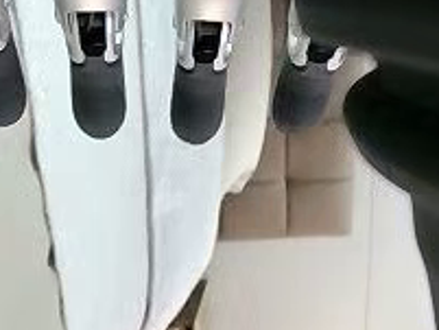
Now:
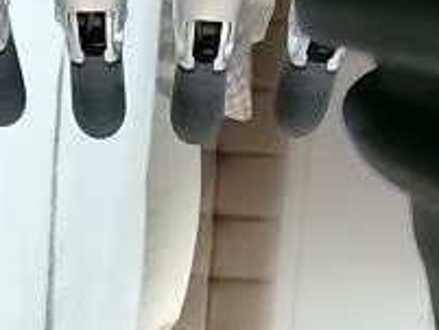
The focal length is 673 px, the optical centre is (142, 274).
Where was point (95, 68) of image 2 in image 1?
on the gripper
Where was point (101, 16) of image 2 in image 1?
on the gripper
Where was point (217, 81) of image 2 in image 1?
on the gripper
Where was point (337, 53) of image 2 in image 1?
on the gripper
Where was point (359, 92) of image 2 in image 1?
on the gripper
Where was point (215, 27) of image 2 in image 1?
on the gripper
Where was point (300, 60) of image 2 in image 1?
on the gripper
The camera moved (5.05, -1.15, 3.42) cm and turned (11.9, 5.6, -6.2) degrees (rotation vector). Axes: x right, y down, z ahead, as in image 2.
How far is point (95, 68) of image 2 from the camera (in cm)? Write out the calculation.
Same point in image 1: it moves with the camera, so can't triangulate
Estimated depth ≈ 15.7 cm
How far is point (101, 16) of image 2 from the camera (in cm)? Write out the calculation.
Same point in image 1: it moves with the camera, so can't triangulate
Estimated depth ≈ 14.3 cm
